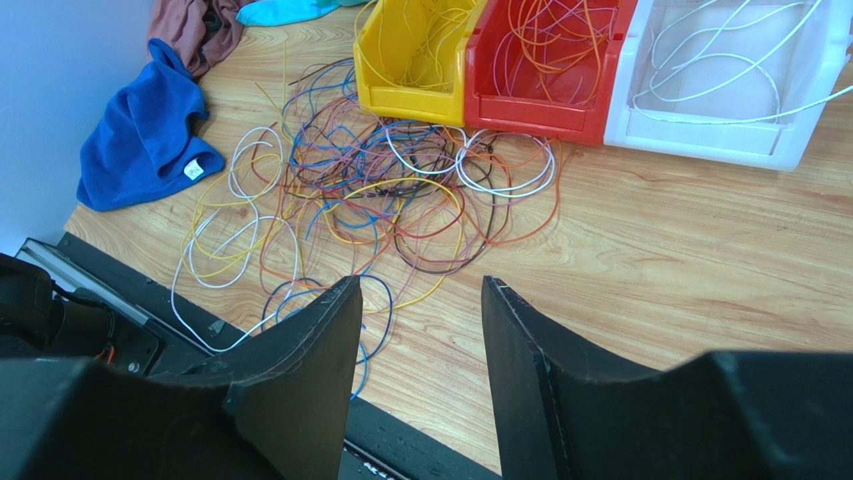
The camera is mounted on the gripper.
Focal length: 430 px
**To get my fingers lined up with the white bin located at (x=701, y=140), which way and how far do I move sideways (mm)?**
About 197 millimetres right.

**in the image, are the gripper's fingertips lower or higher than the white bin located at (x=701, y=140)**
The gripper's fingertips are lower in the image.

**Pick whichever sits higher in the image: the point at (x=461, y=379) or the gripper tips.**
In the image, the gripper tips appear higher than the point at (x=461, y=379).

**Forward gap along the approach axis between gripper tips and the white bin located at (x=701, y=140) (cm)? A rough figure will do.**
Roughly 16 centimetres.

